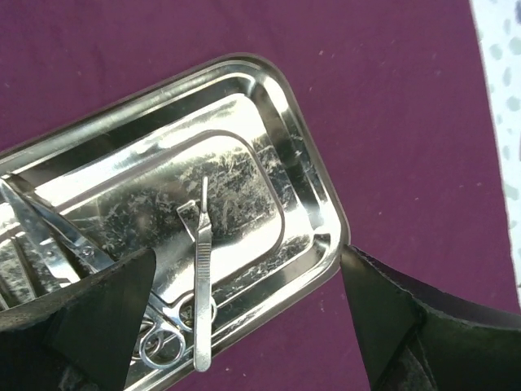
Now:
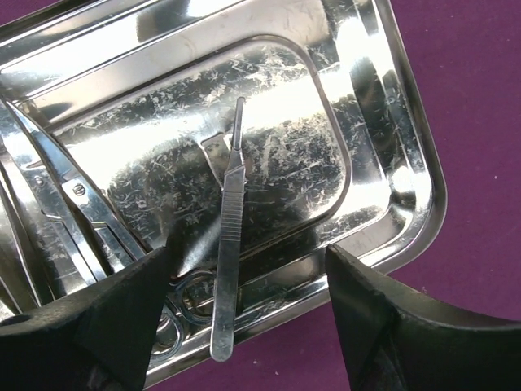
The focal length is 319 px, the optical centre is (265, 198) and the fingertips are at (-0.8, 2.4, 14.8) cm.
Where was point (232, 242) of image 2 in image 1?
[205, 279]
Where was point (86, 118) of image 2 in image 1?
[89, 199]
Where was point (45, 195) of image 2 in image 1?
[55, 263]
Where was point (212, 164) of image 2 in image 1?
[186, 224]
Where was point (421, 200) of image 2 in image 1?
[334, 235]
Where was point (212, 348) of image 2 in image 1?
[195, 361]
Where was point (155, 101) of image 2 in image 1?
[141, 182]
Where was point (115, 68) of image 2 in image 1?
[110, 161]
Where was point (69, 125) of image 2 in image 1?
[74, 205]
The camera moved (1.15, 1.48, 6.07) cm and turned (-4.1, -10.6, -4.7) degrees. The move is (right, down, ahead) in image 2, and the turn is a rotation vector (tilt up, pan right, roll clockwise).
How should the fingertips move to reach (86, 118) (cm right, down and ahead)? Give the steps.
Match in image 1: (89, 199)
Lens distortion: small
Corrected for the turn = (89, 199) rotated by (4.1, 10.6, 4.7) degrees = (160, 166)
Shift in x = 160 - 86 = 74 px
Pixels from centre = 160 - 265 = -105 px
Depth = (focal length × move right - pixels from centre × move ahead) / shift = (319 × 1.15 - (-105) × 6.07) / 74 = (366.85 - (-637.35)) / 74 = 1004.2 / 74 = 13.6 cm
Right of the camera = (x - centre x) × depth / focal length = (86 - 265) × 13.6 / 319 = -7.6 cm
Down from the camera = (y - centre y) × depth / focal length = (118 - 198) × 13.6 / 319 = -3.4 cm
Offset = (right, down, depth) - fingertips = (-7.6, -3.4, 13.6) - (-0.8, 2.4, 14.8) = (-6.8, -5.8, -1.2) cm
Between the fingers? no
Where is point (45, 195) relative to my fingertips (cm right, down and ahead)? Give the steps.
Match in image 1: (55, 263)
Lens distortion: small
Corrected for the turn = (55, 263) rotated by (4.1, 10.6, 4.7) degrees = (130, 221)
Shift in x = 130 - 45 = 85 px
Pixels from centre = 130 - 265 = -135 px
Depth = (focal length × move right - pixels from centre × move ahead) / shift = (319 × 1.15 - (-135) × 6.07) / 85 = (366.85 - (-819.45)) / 85 = 1186.3 / 85 = 14.0 cm
Right of the camera = (x - centre x) × depth / focal length = (45 - 265) × 14.0 / 319 = -9.7 cm
Down from the camera = (y - centre y) × depth / focal length = (195 - 198) × 14.0 / 319 = -0.1 cm
Offset = (right, down, depth) - fingertips = (-9.7, -0.1, 14.0) - (-0.8, 2.4, 14.8) = (-8.9, -2.5, -0.8) cm
Between the fingers? no
